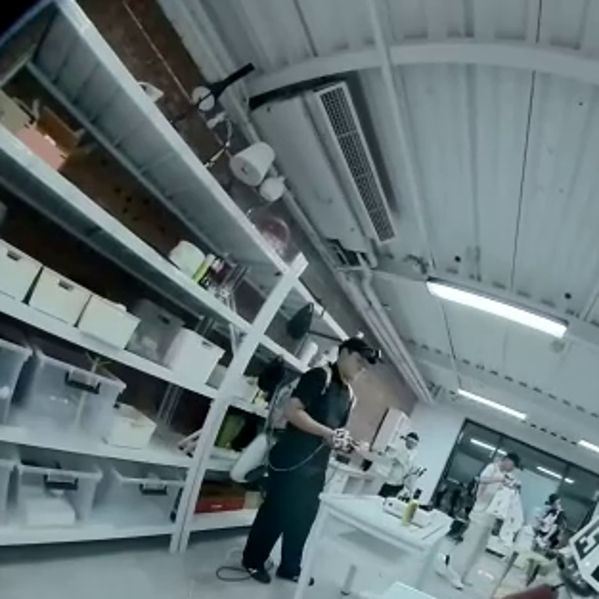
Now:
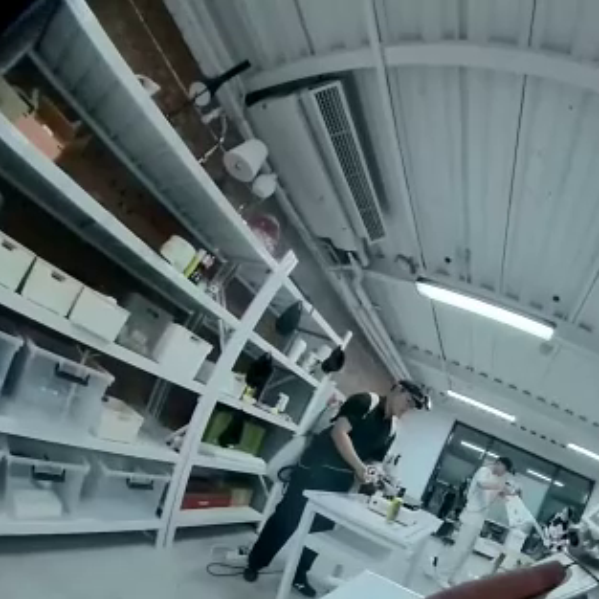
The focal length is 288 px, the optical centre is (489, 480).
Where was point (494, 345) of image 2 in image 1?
[505, 343]
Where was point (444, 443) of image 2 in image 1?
[455, 441]
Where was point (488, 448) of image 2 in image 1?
[499, 446]
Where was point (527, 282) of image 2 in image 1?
[538, 279]
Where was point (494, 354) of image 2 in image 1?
[505, 353]
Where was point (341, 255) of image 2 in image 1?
[350, 256]
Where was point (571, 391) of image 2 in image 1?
[582, 388]
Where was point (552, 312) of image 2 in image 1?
[563, 310]
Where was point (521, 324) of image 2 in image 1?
[532, 322]
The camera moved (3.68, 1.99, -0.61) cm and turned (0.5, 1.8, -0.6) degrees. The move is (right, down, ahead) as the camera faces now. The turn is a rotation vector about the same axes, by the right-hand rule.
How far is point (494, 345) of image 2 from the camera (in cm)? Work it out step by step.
In image 1: (505, 343)
Lens distortion: too large to triangulate
Estimated depth ≈ 337.8 cm
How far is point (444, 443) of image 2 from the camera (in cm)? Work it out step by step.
In image 1: (455, 441)
Lens distortion: small
With the camera's turn undone = (455, 441) rotated by (-0.5, -1.8, 0.6) degrees = (446, 443)
Shift in x = 446 - 444 = 2 px, too small to triangulate
Estimated depth ≈ 468.4 cm
